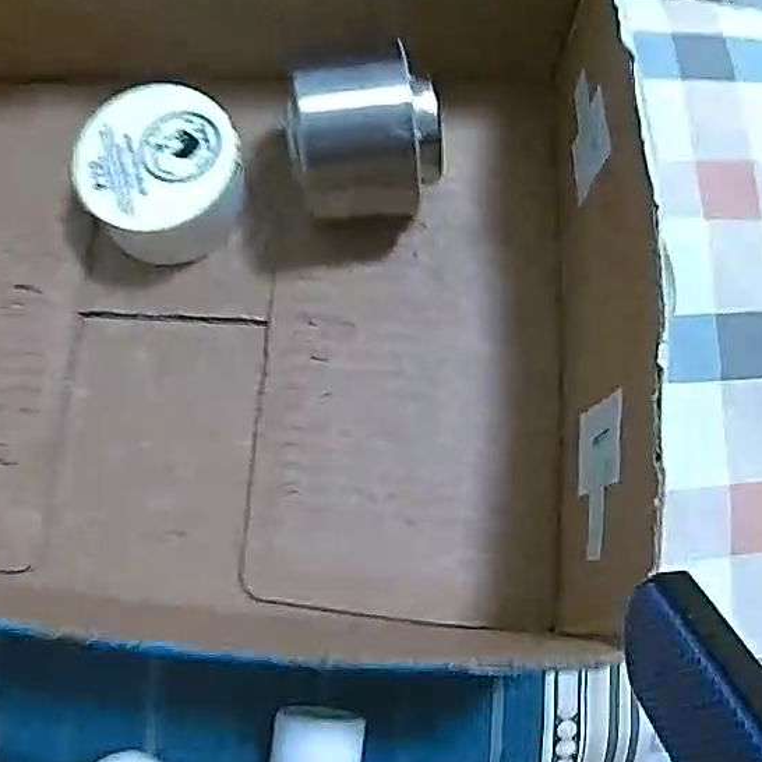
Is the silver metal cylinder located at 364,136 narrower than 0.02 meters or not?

no

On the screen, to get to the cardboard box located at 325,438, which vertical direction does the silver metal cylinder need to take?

down

